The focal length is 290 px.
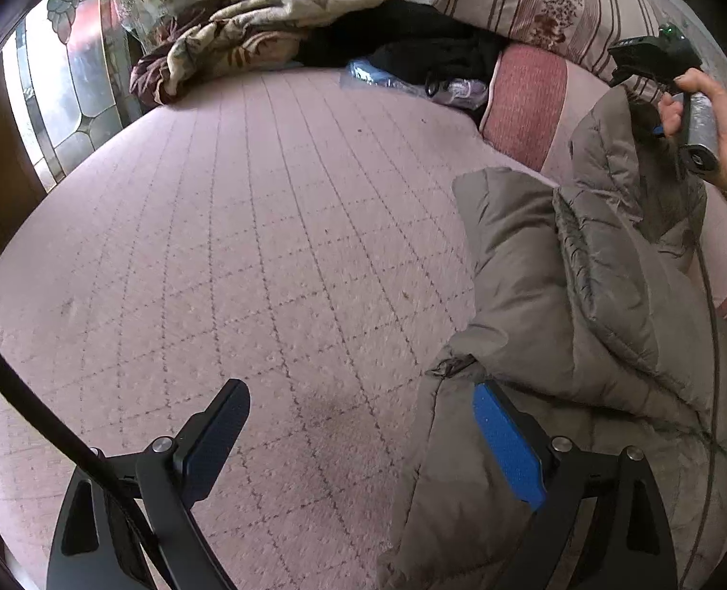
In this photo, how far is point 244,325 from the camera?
0.159 metres

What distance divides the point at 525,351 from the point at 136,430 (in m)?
0.206

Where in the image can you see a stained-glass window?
[77,77]

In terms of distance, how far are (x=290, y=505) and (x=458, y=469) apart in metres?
0.079

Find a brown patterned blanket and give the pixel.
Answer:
(249,30)

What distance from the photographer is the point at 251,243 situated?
194 millimetres

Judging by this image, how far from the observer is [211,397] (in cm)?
13.2

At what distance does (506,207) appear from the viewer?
0.174m

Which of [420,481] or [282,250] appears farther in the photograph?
[282,250]

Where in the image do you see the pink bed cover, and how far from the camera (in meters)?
(268, 220), 0.209 meters

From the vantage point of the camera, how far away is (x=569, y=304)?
0.131 meters

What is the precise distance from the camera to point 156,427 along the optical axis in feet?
0.376

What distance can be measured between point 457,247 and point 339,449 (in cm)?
17.0

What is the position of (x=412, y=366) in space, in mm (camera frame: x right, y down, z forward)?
(28, 40, 161)

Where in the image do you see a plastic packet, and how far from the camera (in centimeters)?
[368,73], 38.2 centimeters

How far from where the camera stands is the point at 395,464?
12.9 centimetres

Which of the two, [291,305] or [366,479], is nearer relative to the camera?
[366,479]

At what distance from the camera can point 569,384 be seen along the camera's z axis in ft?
0.380

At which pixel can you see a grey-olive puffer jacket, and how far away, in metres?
(578, 315), 0.127 metres

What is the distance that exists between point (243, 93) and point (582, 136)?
0.468 m

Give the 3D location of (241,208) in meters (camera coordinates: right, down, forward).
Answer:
(-0.097, -0.070, 0.213)

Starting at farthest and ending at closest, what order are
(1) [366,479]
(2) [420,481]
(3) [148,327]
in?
(3) [148,327], (1) [366,479], (2) [420,481]
